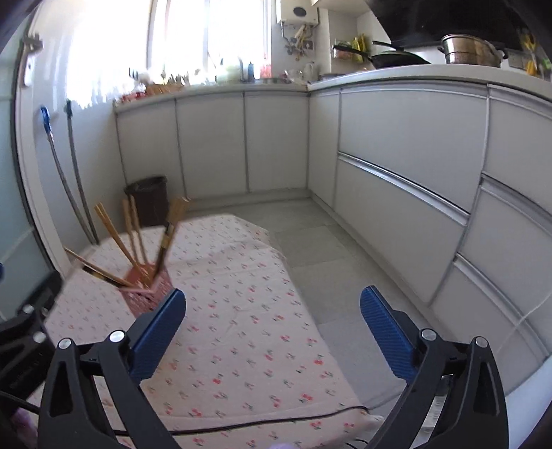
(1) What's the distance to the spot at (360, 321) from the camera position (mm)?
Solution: About 615 millimeters from the camera.
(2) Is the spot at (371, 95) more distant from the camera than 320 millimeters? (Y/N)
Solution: Y
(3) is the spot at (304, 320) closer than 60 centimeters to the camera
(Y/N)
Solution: Y
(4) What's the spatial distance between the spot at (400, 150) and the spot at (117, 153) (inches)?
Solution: My estimate is 55.8 inches.
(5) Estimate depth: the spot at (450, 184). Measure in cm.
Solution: The depth is 42.1 centimeters.
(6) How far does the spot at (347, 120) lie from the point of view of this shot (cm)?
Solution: It's 85.2 centimeters away.
